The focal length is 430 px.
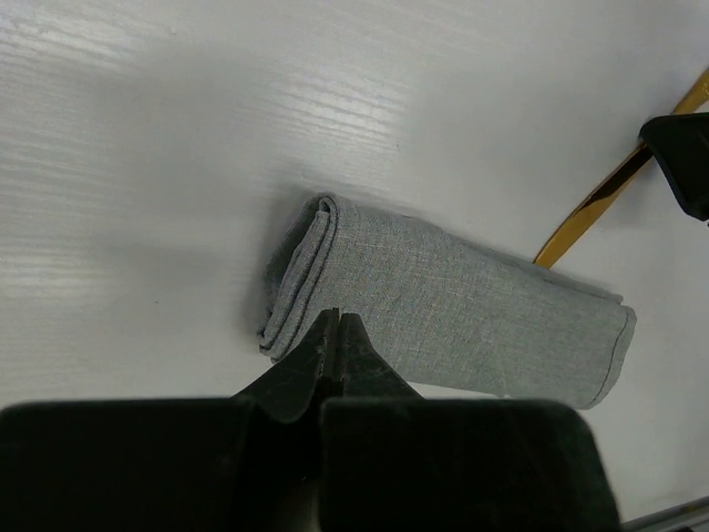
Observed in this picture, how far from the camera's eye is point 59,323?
0.175 metres

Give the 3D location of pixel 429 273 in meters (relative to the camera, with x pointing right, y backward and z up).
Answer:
(0.034, -0.208, 0.000)

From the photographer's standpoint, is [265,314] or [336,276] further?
[265,314]

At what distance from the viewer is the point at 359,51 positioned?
186 millimetres

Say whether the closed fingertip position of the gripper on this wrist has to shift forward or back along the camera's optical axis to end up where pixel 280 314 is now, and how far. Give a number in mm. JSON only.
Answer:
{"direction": "forward", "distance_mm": 40}

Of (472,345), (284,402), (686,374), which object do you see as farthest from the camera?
(686,374)

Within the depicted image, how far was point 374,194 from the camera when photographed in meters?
0.213

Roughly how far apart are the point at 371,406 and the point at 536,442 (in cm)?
1.3

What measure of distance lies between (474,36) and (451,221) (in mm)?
91

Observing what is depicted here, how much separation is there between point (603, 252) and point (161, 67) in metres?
0.289

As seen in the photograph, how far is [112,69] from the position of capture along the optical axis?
15.3 centimetres

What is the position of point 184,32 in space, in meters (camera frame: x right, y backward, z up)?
(-0.064, -0.158, 0.088)

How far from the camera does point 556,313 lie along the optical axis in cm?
26.2

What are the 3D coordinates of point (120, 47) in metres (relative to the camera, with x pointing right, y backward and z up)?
(-0.084, -0.152, 0.080)

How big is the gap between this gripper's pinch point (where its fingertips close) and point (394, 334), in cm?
7.2

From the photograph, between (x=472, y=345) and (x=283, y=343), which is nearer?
(x=283, y=343)

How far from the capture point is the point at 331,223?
0.567 ft

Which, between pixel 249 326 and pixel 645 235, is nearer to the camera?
pixel 249 326

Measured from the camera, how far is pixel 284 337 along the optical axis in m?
0.191

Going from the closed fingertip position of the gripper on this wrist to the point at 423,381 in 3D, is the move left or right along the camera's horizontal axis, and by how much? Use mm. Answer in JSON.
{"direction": "right", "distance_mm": 42}

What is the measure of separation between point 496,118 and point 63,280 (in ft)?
0.706

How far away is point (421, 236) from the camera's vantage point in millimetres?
203

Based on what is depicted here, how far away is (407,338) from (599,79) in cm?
18.6

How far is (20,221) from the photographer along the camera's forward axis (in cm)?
15.8

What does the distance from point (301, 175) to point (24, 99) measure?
0.102 metres

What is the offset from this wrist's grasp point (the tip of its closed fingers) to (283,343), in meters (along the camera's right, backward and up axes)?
(-0.027, -0.043, -0.015)

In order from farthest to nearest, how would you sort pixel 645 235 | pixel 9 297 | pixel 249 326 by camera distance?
pixel 645 235 → pixel 249 326 → pixel 9 297
